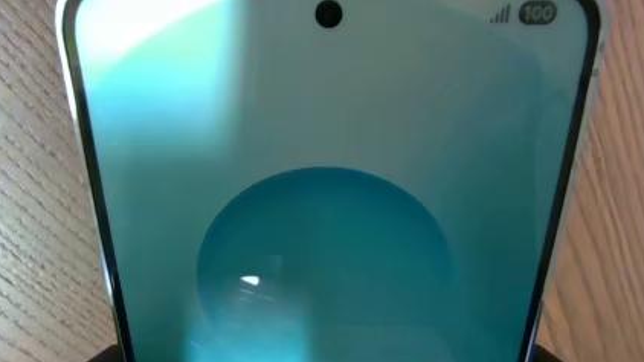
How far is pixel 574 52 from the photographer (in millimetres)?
66

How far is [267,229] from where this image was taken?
0.245 ft

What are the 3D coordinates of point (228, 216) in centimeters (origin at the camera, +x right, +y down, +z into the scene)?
(-1.4, 0.5, 7.4)

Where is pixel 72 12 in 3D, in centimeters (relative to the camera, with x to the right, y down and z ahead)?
(-3.3, -2.2, 6.5)

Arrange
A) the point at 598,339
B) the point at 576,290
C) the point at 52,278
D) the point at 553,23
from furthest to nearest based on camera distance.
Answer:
the point at 598,339 → the point at 576,290 → the point at 52,278 → the point at 553,23

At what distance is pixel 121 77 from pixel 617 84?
8.72 inches

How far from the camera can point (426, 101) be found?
0.223 feet

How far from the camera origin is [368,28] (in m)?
0.065

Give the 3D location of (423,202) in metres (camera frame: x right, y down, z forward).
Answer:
(0.015, 0.003, 0.073)

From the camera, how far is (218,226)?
75mm

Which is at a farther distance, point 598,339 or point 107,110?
point 598,339

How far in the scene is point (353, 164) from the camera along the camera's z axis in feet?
0.233

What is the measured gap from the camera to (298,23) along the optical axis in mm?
65

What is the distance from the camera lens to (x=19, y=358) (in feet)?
0.568

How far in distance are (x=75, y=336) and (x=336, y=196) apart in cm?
15.0

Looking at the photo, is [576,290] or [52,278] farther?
[576,290]

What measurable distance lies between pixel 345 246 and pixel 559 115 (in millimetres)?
35

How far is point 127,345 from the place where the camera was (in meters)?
0.083

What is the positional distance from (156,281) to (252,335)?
0.059ft

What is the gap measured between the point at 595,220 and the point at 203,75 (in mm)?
242

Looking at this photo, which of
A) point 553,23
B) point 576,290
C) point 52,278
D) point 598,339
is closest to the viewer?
point 553,23

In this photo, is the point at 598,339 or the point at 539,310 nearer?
the point at 539,310
